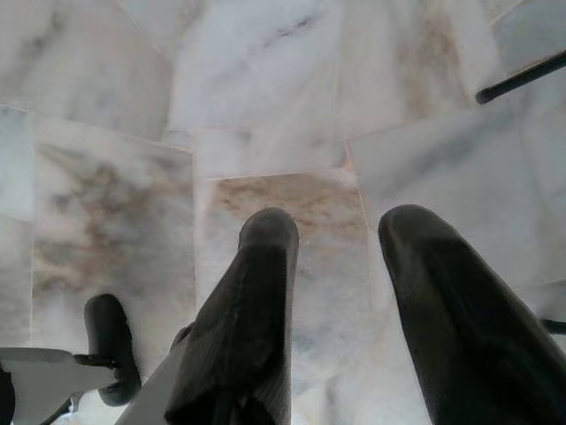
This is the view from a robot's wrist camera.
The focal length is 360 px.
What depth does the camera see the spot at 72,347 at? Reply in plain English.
The depth is 63.7 cm.
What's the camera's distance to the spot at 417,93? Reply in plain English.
I'd say 65.4 cm.
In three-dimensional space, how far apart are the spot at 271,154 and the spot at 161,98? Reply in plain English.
That's roughly 23.3 cm.
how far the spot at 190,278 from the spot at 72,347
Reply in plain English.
Estimated: 24.6 cm.
